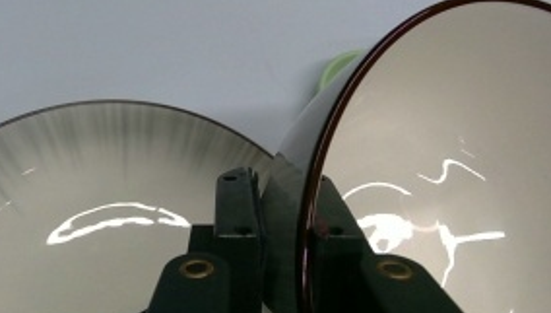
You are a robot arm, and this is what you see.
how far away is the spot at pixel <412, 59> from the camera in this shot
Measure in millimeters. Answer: Approximately 151 mm.
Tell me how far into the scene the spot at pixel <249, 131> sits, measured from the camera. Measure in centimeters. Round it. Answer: 22 cm or so.
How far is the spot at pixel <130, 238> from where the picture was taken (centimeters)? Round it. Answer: I'd say 18 cm.
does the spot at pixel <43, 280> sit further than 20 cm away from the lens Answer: nope
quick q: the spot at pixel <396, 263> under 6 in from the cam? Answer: yep
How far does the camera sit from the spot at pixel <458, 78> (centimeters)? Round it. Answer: 17 cm, roughly.
